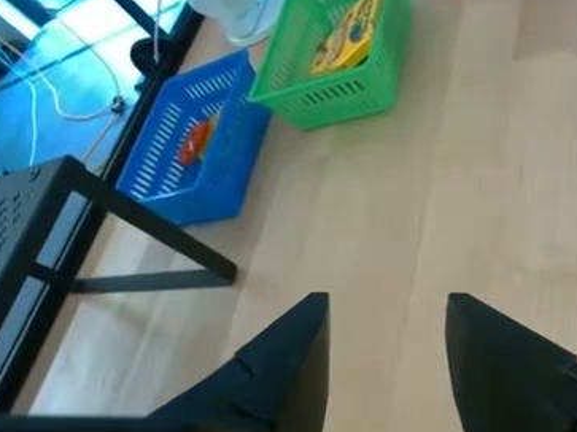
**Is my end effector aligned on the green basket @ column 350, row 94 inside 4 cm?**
yes

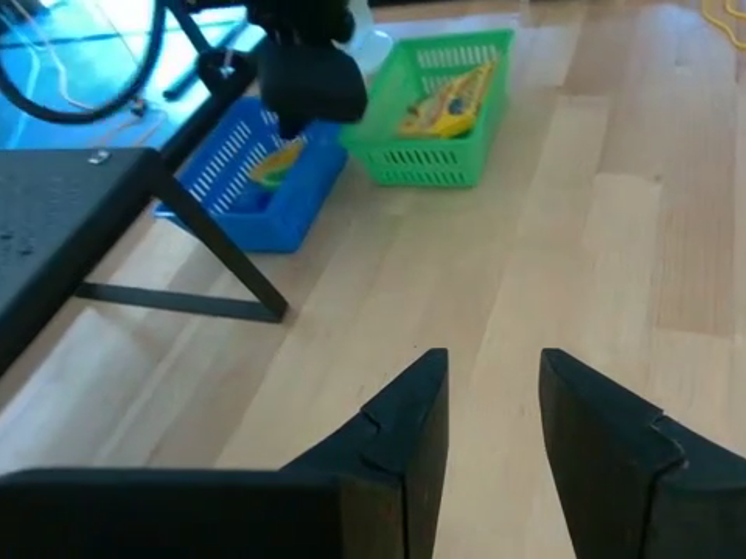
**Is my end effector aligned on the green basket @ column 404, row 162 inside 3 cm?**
no

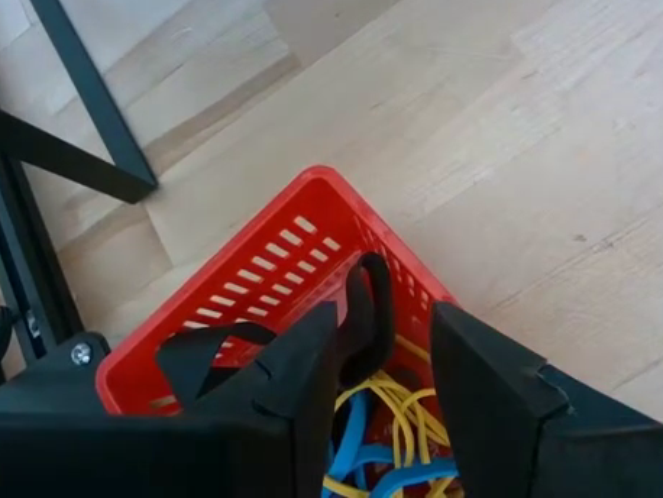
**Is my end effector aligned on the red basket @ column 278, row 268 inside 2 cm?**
no

